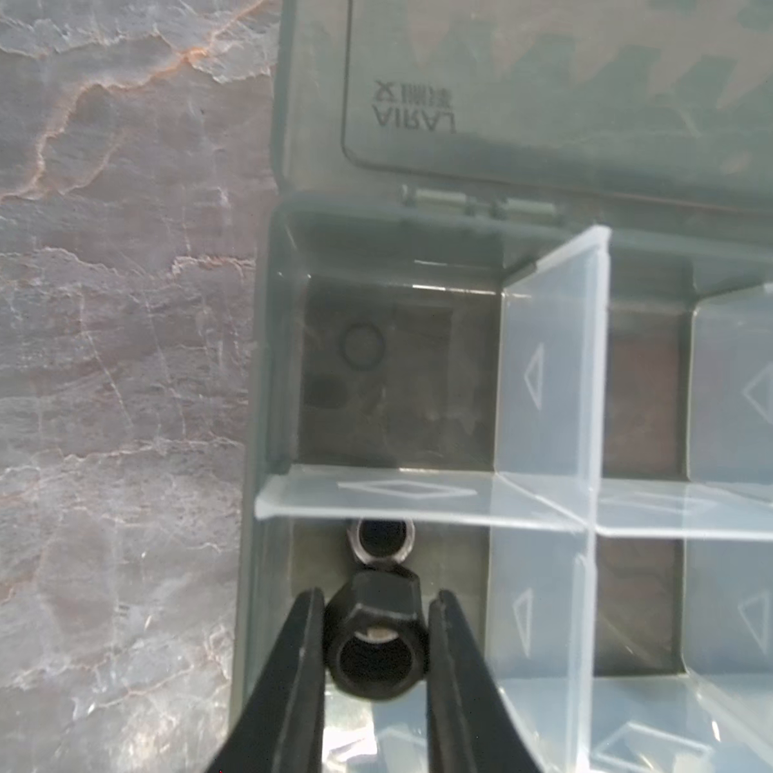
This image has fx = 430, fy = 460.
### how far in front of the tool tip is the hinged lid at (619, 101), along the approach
~123 millimeters

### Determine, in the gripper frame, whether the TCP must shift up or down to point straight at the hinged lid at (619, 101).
up

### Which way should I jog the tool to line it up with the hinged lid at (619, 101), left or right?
right

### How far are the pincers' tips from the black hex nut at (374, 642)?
~7 millimeters

